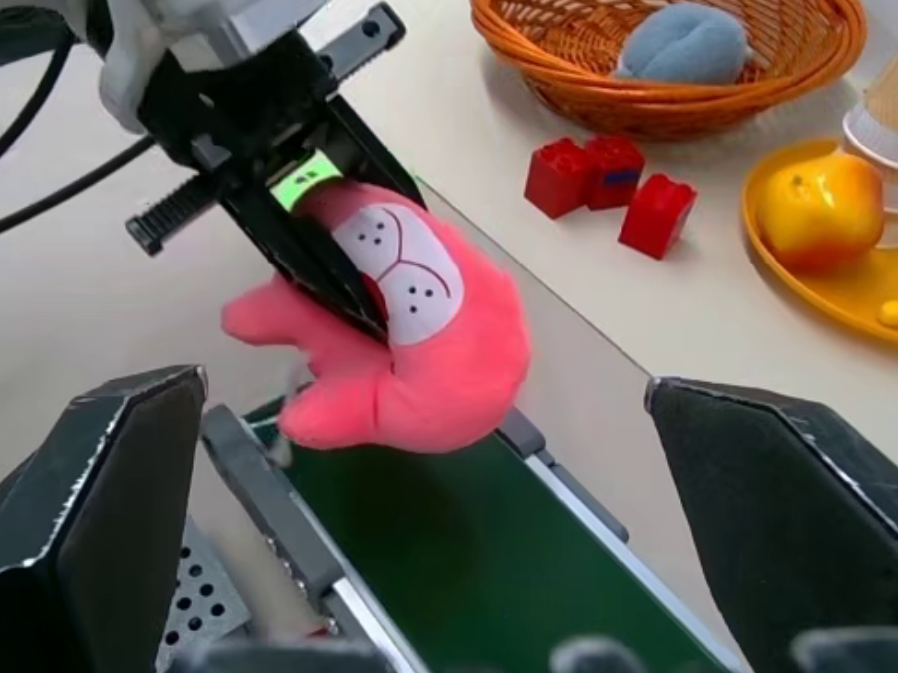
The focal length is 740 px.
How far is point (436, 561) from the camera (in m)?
0.26
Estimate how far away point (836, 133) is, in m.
0.53
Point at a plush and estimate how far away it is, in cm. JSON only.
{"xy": [428, 389], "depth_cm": 22.1}
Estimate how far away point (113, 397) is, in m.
0.08
